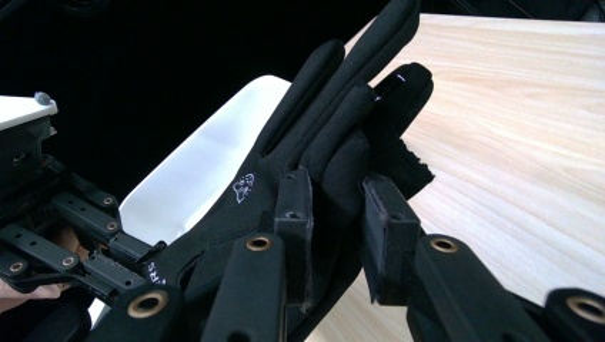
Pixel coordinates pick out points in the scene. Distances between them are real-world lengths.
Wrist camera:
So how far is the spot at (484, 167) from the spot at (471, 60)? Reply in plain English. Close to 6.5 in.
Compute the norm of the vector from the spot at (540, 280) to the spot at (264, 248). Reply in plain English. They're about 9.7 in apart.
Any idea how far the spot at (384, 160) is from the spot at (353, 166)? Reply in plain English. Somewhere around 0.9 in.
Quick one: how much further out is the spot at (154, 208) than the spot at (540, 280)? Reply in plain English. 7.9 in more distance.
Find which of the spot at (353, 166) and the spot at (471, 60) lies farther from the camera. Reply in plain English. I'd go with the spot at (471, 60).
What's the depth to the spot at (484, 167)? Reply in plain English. It's about 11.6 in away.
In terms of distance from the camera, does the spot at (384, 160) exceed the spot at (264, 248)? yes
